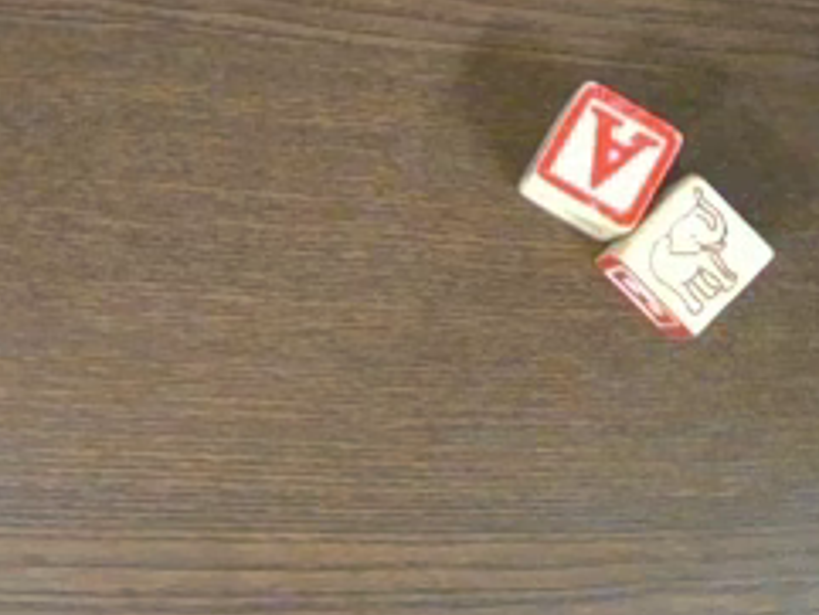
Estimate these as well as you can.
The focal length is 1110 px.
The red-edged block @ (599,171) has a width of 1.2 in.
